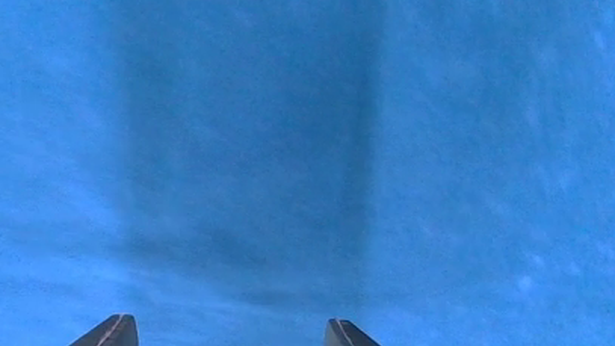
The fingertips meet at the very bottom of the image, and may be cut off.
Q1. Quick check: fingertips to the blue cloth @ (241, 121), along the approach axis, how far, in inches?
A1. About 1.6 in

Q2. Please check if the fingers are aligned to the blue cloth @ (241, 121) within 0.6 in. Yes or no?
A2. No

